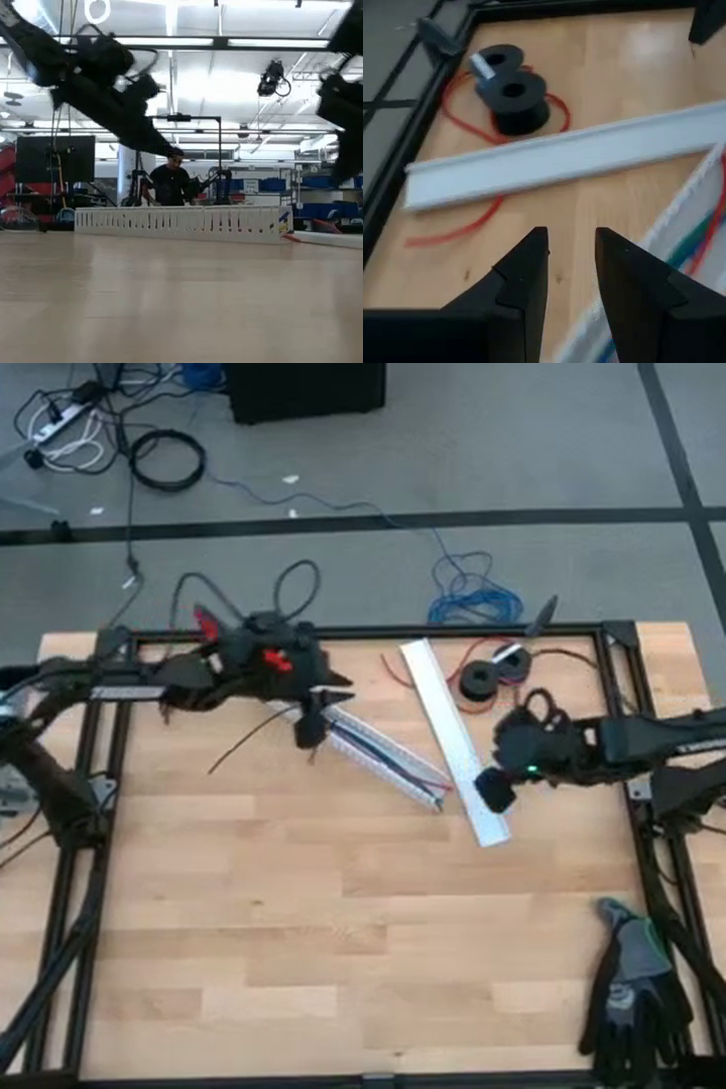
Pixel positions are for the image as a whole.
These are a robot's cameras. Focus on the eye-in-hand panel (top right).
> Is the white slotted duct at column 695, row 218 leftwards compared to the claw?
no
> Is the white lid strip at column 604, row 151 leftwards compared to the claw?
no
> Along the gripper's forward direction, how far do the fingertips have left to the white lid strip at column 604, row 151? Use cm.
20.4
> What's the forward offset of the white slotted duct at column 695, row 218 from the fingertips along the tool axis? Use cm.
13.5
